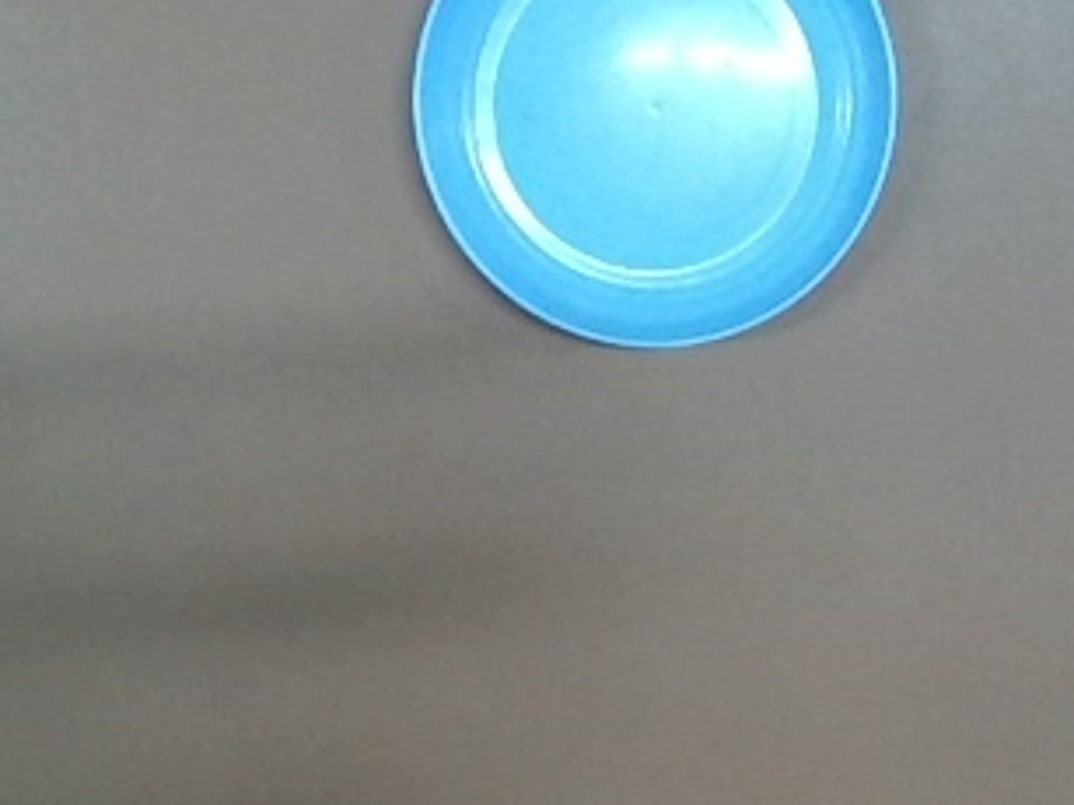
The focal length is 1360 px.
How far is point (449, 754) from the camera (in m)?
0.634
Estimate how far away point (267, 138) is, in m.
0.572
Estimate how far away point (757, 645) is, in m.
0.625
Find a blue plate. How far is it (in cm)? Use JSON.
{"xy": [652, 57], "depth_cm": 56.3}
